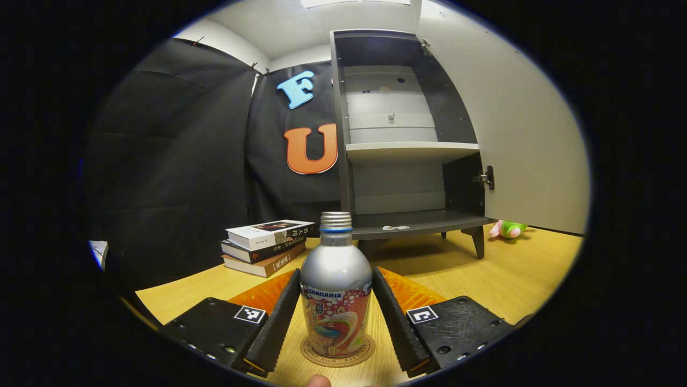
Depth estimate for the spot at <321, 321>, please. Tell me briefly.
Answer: The z-distance from the camera to the spot at <321, 321> is 4.1 inches.
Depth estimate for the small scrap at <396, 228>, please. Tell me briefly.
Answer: The z-distance from the camera to the small scrap at <396, 228> is 13.4 inches.
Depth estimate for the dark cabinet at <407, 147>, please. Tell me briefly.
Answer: The z-distance from the camera to the dark cabinet at <407, 147> is 12.2 inches.
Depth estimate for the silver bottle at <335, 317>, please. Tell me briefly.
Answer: The z-distance from the camera to the silver bottle at <335, 317> is 4.0 inches.
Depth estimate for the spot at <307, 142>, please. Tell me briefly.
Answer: The z-distance from the camera to the spot at <307, 142> is 31.2 inches.
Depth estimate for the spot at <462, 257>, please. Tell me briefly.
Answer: The z-distance from the camera to the spot at <462, 257> is 14.1 inches.
